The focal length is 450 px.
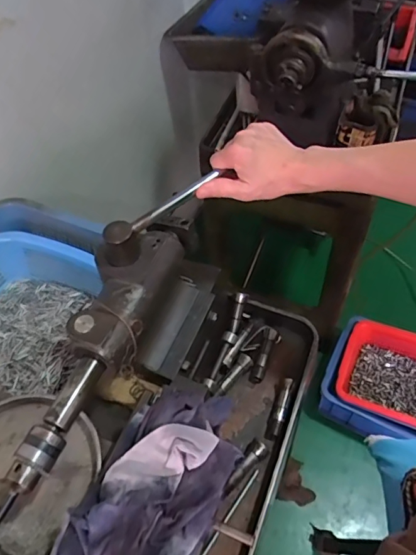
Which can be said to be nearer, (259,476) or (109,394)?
(109,394)

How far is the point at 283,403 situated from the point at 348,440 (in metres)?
0.767

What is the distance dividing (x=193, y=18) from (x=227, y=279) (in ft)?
2.311

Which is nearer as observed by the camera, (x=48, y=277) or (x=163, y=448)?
(x=163, y=448)

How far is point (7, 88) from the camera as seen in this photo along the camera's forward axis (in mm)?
762

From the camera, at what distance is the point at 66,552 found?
1.141ft

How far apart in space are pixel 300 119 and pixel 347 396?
2.346 ft

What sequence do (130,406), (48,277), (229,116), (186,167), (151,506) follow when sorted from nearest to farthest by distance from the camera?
(151,506), (130,406), (48,277), (229,116), (186,167)

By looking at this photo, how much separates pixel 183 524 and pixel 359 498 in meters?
0.992

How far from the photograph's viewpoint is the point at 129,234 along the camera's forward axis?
1.482 feet

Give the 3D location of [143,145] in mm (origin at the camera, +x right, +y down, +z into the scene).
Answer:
(-171, -354, 1190)

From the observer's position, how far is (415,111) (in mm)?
1920

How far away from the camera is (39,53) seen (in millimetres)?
782

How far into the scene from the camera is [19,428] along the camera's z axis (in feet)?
1.505

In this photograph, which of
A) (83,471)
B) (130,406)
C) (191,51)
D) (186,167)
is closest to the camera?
(83,471)

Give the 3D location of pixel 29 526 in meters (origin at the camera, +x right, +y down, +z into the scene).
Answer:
(-0.153, 0.212, 0.408)

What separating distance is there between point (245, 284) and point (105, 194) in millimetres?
509

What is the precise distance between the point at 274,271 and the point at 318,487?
804 millimetres

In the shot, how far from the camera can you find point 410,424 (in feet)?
3.629

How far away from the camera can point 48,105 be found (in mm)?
851

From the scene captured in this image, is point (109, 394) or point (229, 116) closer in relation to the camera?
point (109, 394)

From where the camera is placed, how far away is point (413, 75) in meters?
0.675

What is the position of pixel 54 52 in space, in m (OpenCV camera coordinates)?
(-0.280, -0.410, 0.804)
